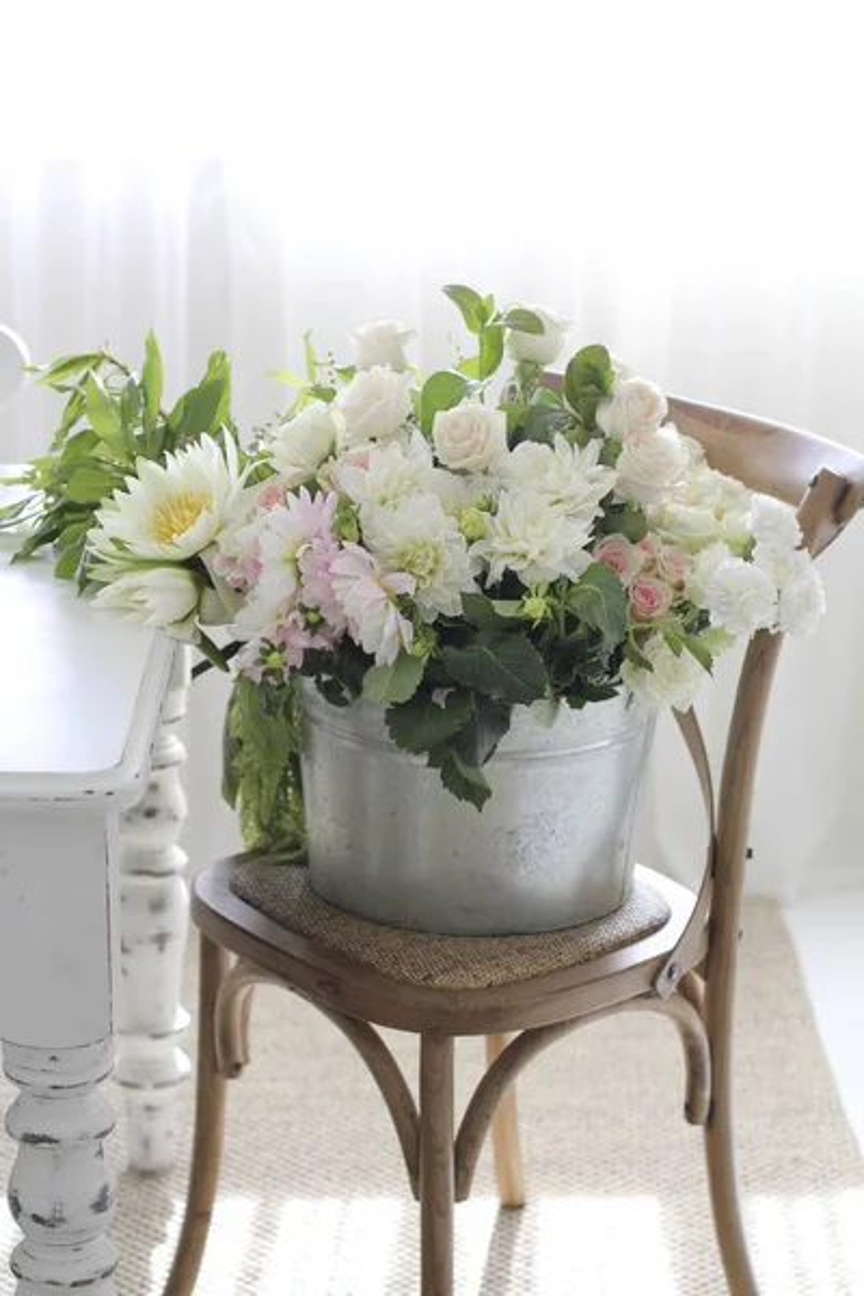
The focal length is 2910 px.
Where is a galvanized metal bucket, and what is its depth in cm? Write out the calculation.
Position in the image: (467, 849)
Edge pixels: (307, 824), (631, 819)
Size in pixels = √((631 - 307)² + (824 - 819)²) = 324 px
Real size ≈ 28.4 cm
Depth = focal length × real size / size in pixels = 2910 × 28.4 / 324 = 255.1 cm
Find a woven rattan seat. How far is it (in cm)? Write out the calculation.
Position in the image: (439, 951)
Edge pixels: (236, 895), (664, 925)
Size in pixels = √((664 - 236)² + (925 - 895)²) = 429 px
Real size ≈ 38.1 cm
Depth = focal length × real size / size in pixels = 2910 × 38.1 / 429 = 258.4 cm
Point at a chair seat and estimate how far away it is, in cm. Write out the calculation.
Position in the image: (435, 964)
Edge pixels: (201, 929), (659, 973)
Size in pixels = √((659 - 201)² + (973 - 929)²) = 460 px
Real size ≈ 40.6 cm
Depth = focal length × real size / size in pixels = 2910 × 40.6 / 460 = 256.8 cm
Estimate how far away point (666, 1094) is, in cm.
348.0
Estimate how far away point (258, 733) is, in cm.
261.8
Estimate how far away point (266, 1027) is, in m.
3.662
